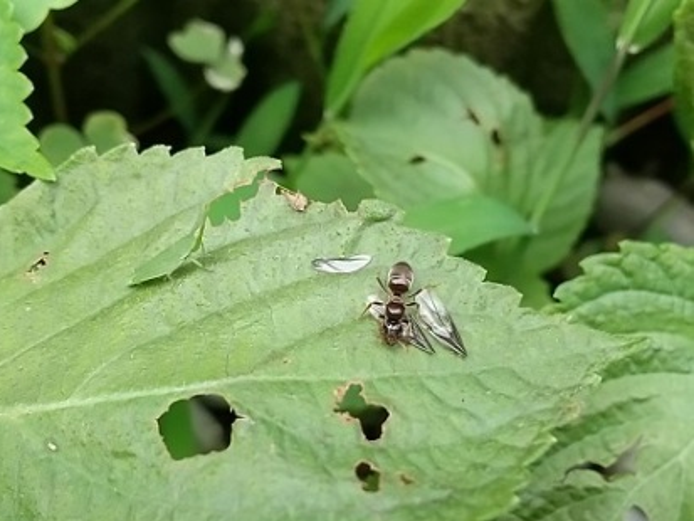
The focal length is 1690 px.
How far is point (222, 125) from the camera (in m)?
0.308
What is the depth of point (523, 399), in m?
0.177
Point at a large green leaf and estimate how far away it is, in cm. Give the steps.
Location: (471, 152)
Edge pixels: (360, 91), (588, 212)
Size in the image = √((588 − 360)² + (212 − 91)²) = 258 px
Real size ≈ 3.9 cm
Distance = focal length × real size / size in the image = 1690 × 3.9 / 258 = 25.5 cm
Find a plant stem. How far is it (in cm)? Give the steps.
Location: (580, 135)
Edge pixels: (533, 227), (625, 46)
Size in the image = √((625 − 533)² + (227 − 46)²) = 203 px
Real size ≈ 2.9 cm
Distance = focal length × real size / size in the image = 1690 × 2.9 / 203 = 24.1 cm
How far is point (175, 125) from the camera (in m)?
0.309
